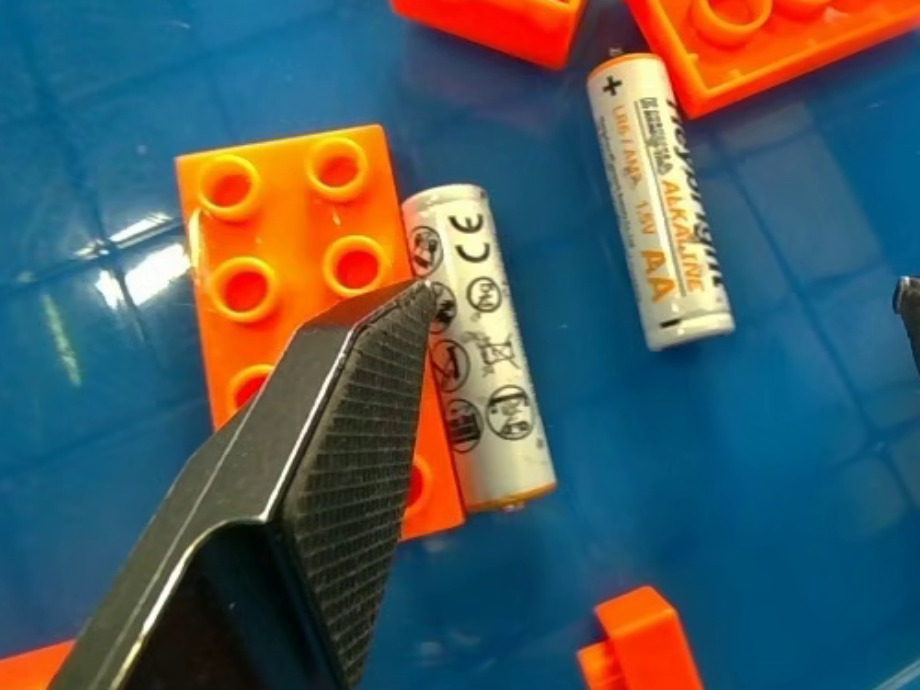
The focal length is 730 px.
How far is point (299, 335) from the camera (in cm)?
7.6
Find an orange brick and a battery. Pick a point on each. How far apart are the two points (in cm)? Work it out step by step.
Orange brick: pixel (293, 221), depth ≈ 11.1 cm
Battery: pixel (672, 262), depth ≈ 11.7 cm
Gap in the image plane ≈ 5.9 cm
Depth gap = 11.7 - 11.1 = 0.6 cm
Straight-line distance = √(gap in the image plane² + depth gap²) = √(5.9² + 0.6²) = 5.9 cm
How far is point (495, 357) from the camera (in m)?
0.11
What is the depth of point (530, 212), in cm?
12.9
